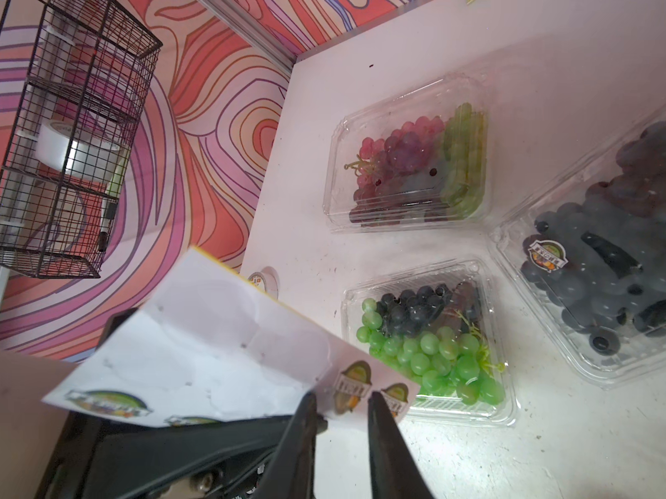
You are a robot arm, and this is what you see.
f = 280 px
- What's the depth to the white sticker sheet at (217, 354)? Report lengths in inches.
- The camera is 3.2 inches from the white sticker sheet at (217, 354).
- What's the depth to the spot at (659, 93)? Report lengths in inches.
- The camera is 9.0 inches from the spot at (659, 93).
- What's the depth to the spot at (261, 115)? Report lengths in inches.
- The camera is 28.2 inches from the spot at (261, 115).
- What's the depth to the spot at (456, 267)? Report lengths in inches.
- The camera is 12.4 inches from the spot at (456, 267).
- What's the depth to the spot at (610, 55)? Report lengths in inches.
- The camera is 10.1 inches from the spot at (610, 55).
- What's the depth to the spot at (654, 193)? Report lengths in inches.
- The camera is 6.9 inches from the spot at (654, 193).
